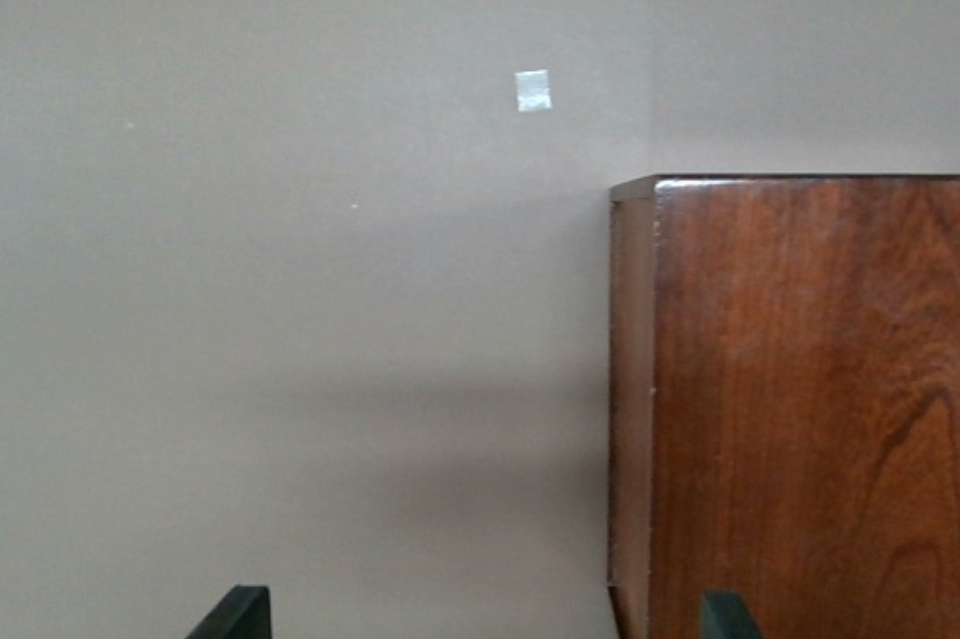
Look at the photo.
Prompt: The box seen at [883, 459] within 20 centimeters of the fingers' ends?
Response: no

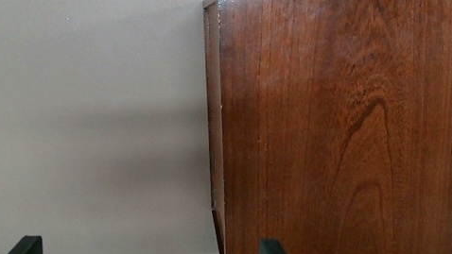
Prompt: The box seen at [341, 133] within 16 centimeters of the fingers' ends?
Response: no

